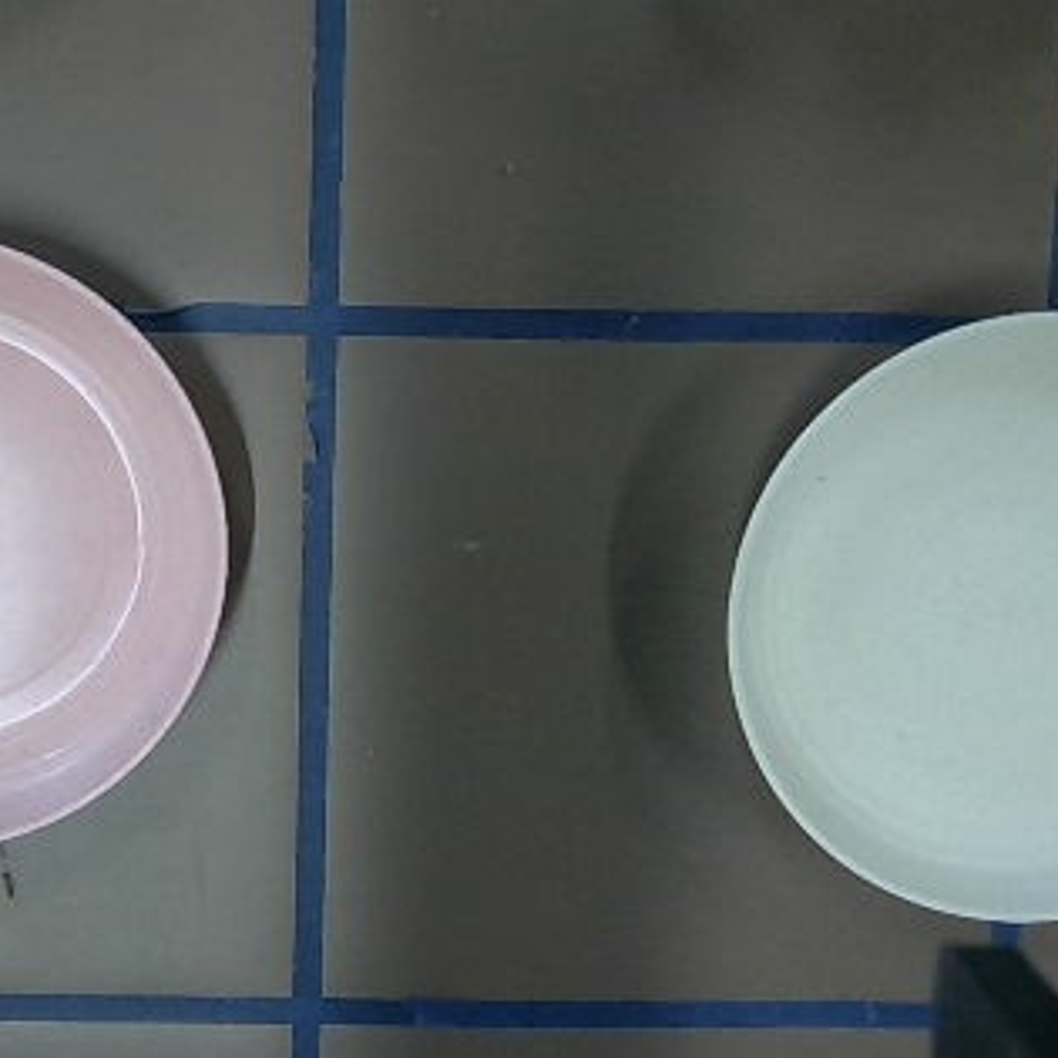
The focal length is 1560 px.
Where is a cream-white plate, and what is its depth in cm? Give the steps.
Location: (1039, 592)
Endpoints: (1039, 314), (1039, 918)
Span in pixels = 918 - 314 = 604 px
Actual span: about 20.0 cm
Depth = focal length * actual span / span in pixels = 1560 * 20.0 / 604 = 51.7 cm
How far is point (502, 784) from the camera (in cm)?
53.1
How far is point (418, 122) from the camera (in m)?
0.50
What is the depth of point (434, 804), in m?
0.53
